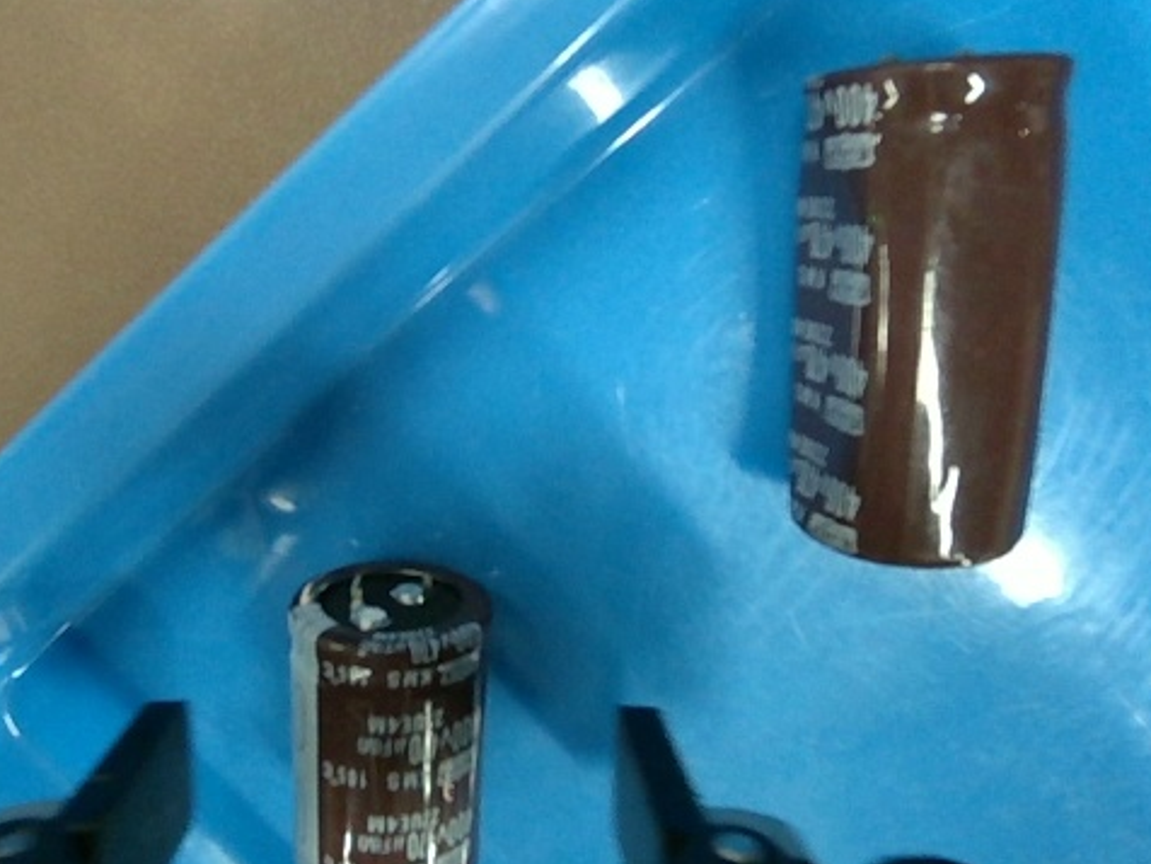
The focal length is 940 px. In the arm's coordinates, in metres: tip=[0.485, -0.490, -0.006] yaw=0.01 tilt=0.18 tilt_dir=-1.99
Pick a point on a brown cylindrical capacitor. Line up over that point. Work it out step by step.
Brown cylindrical capacitor: pixel (390, 736)
Going straight down, the gripper lands at: (401, 773)
Error right in the picture ~ 0.003 m
Error up in the picture ~ 0.027 m
Picture right, in the arm's axes = (cos(yaw), sin(yaw)) = (cos(0.01), sin(0.01)) = (1.000, 0.010)
Picture up, in the arm's axes = (-sin(yaw), cos(yaw)) = (-0.010, 1.000)
Move = error right * picture right + error up * picture up = 0.003 * (1.000, 0.010) + 0.027 * (-0.010, 1.000) = (0.003, 0.027) m
Goal = tip + move = (0.485, -0.490) + (0.003, 0.027) = (0.488, -0.463) m
Length of the move = sqrt(0.003**2 + 0.027**2) = 0.027 m
Lined up to begin with (within 0.02 m)? 0.027 >= 0.02, so no
